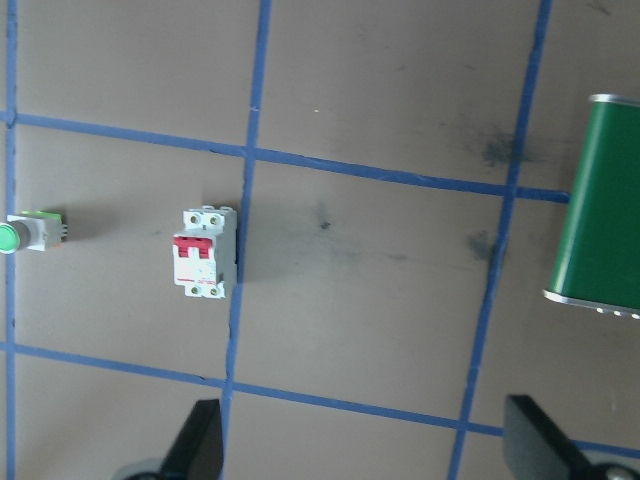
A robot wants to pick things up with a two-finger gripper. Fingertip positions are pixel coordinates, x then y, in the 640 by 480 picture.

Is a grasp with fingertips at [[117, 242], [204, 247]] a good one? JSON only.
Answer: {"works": false, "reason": "finger_hits_object"}

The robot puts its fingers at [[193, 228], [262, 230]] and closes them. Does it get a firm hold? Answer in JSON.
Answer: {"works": false, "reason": "finger_hits_object"}

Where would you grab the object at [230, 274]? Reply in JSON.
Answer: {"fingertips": [[161, 257], [250, 249]]}

